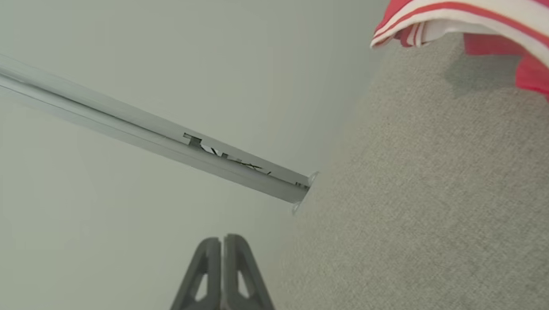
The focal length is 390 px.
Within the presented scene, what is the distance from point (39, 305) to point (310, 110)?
2.471 ft

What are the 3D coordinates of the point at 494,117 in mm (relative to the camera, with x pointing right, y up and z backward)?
(120, 20, -241)

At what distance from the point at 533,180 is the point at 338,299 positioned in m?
0.15

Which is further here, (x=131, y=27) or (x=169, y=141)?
(x=169, y=141)

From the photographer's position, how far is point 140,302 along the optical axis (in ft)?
2.78

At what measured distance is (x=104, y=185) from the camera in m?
0.75

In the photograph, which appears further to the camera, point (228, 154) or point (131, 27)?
point (228, 154)

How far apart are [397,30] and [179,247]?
693mm

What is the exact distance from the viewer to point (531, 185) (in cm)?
19.8

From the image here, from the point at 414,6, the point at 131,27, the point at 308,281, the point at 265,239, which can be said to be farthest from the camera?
the point at 265,239

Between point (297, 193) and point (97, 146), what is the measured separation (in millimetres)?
409

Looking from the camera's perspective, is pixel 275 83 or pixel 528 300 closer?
pixel 528 300

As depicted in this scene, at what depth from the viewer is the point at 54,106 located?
26.84 inches

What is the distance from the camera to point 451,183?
245 mm

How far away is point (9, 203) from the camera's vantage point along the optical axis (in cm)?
72.7

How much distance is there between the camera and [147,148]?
29.02 inches

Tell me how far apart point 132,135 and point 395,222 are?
22.77 inches

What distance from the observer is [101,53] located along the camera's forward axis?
0.67m

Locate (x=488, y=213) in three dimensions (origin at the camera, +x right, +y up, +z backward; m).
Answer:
(0.107, -0.030, -0.212)

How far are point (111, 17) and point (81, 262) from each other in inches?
20.03

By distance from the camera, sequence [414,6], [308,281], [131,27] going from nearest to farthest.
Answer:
[414,6]
[308,281]
[131,27]

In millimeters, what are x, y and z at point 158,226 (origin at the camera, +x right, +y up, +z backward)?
(-248, -150, -792)

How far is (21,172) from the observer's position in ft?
2.34
